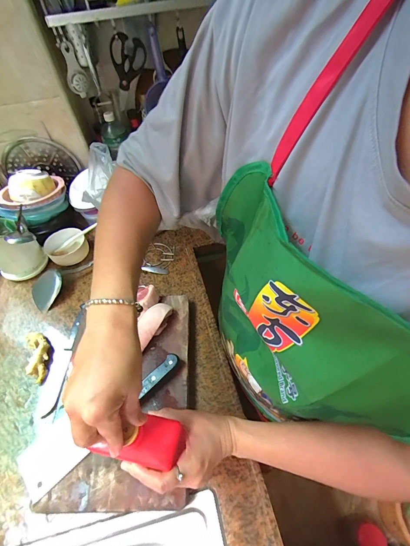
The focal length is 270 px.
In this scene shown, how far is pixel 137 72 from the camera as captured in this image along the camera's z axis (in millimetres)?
781

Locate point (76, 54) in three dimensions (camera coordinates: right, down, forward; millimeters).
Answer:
(-338, -576, 711)

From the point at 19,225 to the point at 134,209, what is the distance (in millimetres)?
469

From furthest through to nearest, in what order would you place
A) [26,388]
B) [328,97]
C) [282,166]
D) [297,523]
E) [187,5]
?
[297,523] > [187,5] > [26,388] > [282,166] > [328,97]

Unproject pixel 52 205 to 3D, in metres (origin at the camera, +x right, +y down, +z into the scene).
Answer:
(-0.408, -0.181, 0.724)

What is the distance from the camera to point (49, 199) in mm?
712

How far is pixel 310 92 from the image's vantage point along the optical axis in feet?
0.606

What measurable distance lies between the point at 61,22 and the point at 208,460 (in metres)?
0.966

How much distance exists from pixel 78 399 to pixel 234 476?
342 mm

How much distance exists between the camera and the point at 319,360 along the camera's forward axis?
23.7 cm

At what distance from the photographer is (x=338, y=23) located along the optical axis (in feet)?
0.557

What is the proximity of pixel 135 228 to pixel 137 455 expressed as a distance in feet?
0.881

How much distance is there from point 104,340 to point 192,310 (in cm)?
38.3

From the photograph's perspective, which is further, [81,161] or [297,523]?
[297,523]

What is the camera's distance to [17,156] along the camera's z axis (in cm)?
77.6

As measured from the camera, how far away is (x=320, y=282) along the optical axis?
0.604 feet

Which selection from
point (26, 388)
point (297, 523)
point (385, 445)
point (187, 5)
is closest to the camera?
point (385, 445)

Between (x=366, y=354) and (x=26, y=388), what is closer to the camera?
(x=366, y=354)

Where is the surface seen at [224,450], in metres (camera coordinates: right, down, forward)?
(0.026, 0.241, 0.366)

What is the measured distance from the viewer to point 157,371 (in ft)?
1.626

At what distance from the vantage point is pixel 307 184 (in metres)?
0.198

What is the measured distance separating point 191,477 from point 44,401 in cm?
35.7

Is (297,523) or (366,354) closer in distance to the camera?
(366,354)
